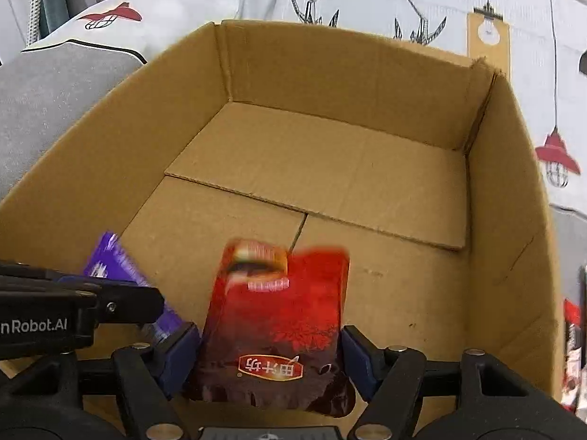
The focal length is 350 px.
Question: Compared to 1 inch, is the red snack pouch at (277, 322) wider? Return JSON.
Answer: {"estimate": true}

